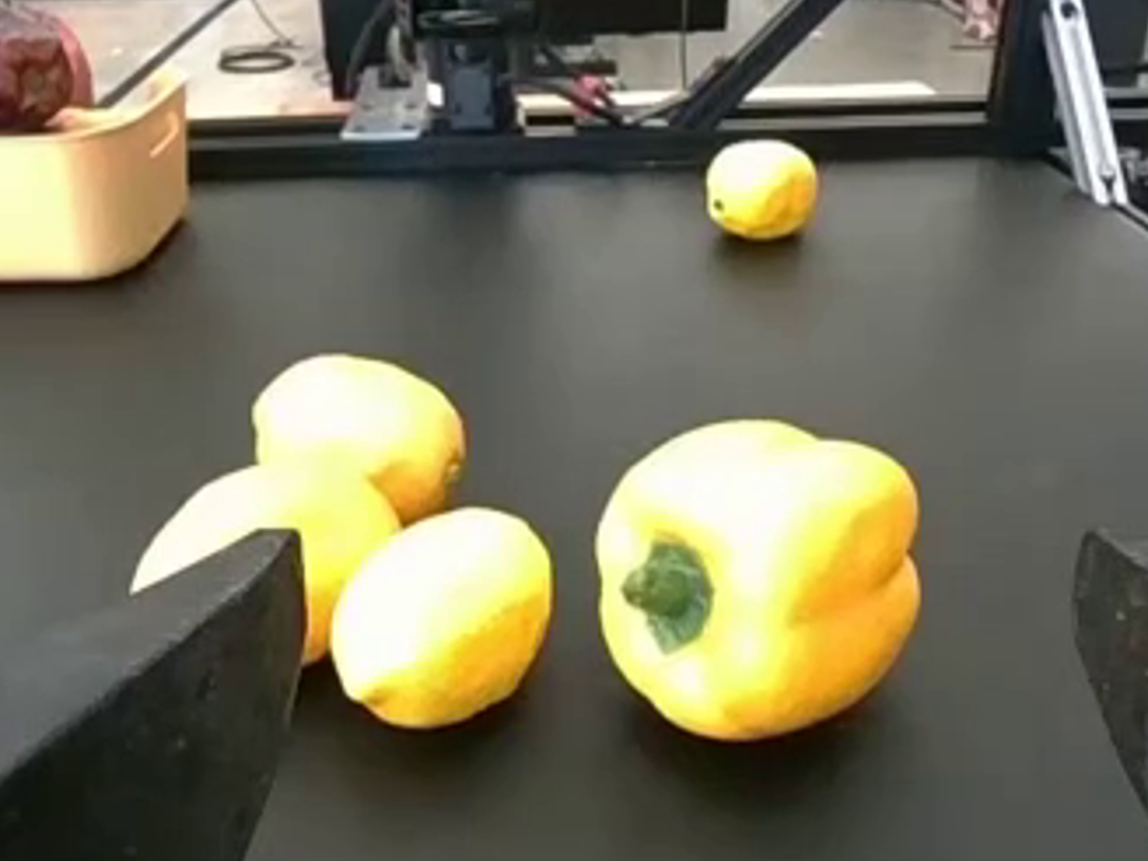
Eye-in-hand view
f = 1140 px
In a mirror-image copy of the picture, is the yellow bell pepper at (750, 547) farther left than the yellow lemon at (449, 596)?
=> Yes
If you listed the objects in the order a Hebrew reader scans a line, which comes last, the yellow lemon or the yellow bell pepper at (750, 547)?
=> The yellow lemon
